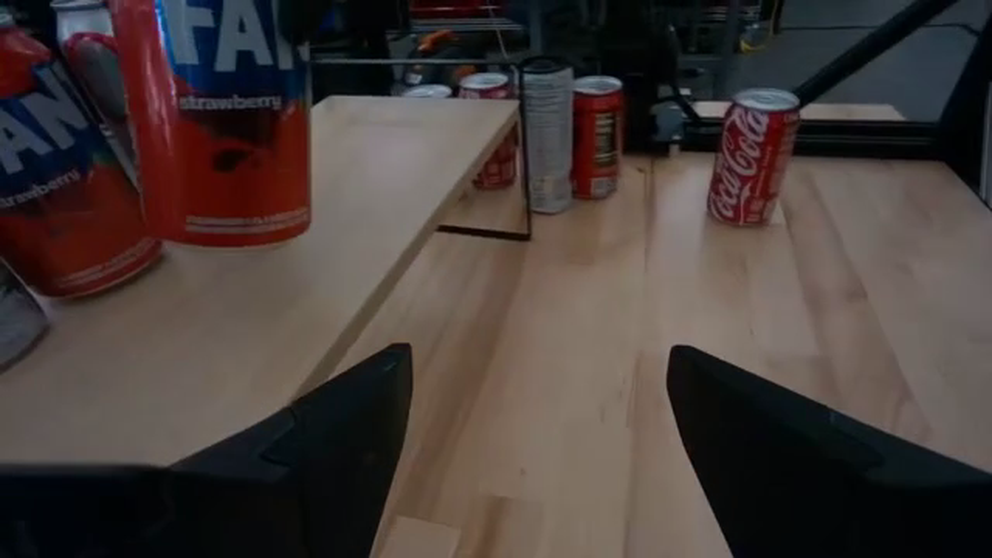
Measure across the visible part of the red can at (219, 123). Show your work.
Physical size: about 6.4 cm
Opposite edges: (127, 123), (309, 123)
Size in pixels = 309 - 127 = 182 px
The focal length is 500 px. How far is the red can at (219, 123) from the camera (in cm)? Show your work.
Distance from the camera = focal length * physical size / size in pixels = 500 * 6.4 / 182 = 17.6 cm
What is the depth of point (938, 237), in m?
0.473
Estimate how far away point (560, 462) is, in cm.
32.3
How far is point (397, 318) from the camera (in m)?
0.444
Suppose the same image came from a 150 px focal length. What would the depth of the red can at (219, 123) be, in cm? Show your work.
Distance from the camera = focal length * physical size / size in pixels = 150 * 6.4 / 182 = 5.3 cm
